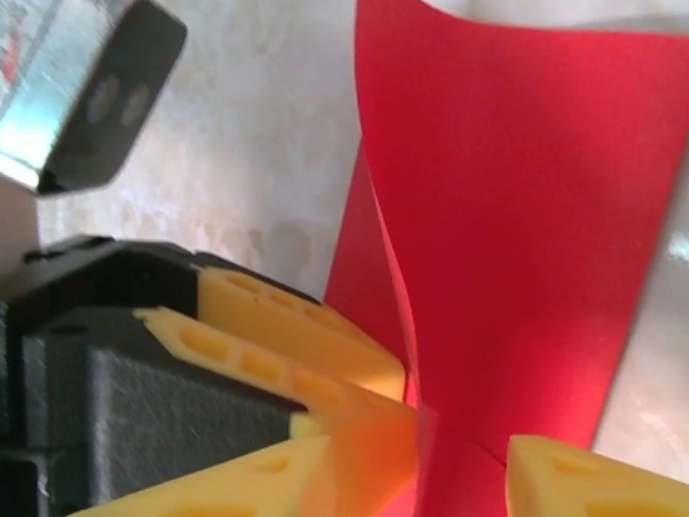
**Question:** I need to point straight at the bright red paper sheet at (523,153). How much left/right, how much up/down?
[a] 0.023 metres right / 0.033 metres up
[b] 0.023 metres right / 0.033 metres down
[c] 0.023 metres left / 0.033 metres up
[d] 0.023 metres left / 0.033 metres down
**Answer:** a

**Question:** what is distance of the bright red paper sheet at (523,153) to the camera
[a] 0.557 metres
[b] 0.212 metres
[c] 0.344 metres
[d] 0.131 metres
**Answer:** d

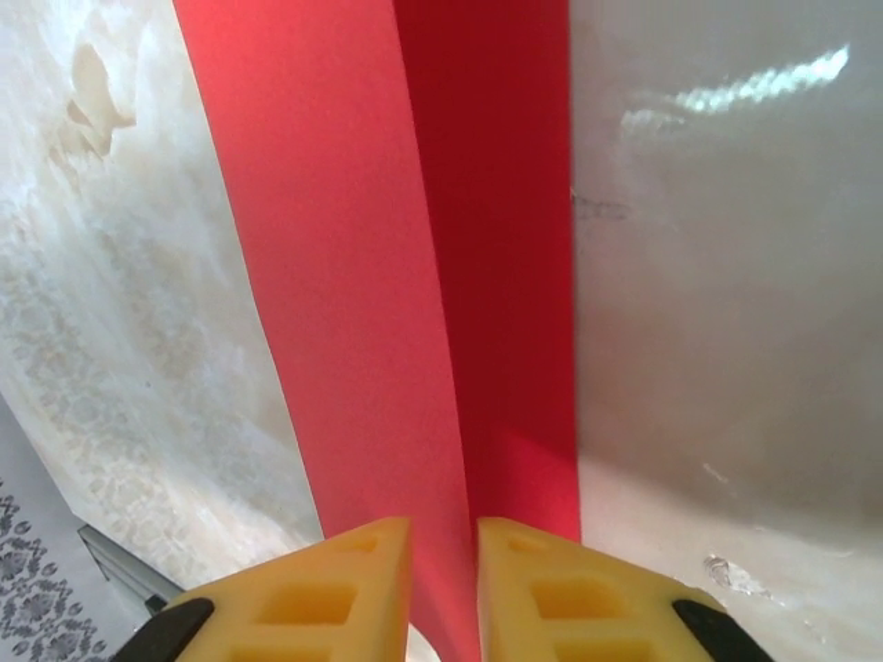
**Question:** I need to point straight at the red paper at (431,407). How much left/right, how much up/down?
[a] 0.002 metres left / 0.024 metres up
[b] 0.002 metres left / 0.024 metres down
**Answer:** a

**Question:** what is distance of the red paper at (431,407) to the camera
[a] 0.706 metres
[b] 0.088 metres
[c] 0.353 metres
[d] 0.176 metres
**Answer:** b

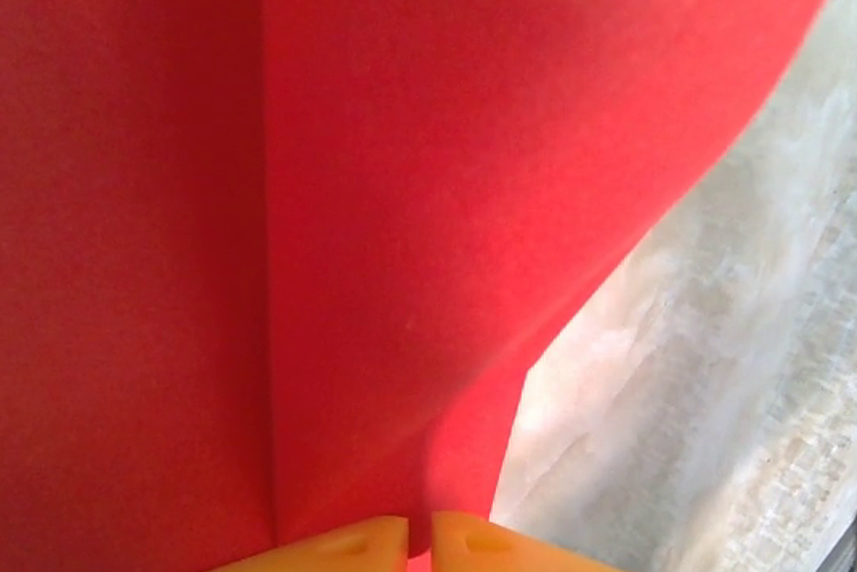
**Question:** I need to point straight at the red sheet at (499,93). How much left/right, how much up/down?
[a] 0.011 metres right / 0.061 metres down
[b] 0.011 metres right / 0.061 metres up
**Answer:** b

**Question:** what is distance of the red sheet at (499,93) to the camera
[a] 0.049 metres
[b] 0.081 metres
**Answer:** b

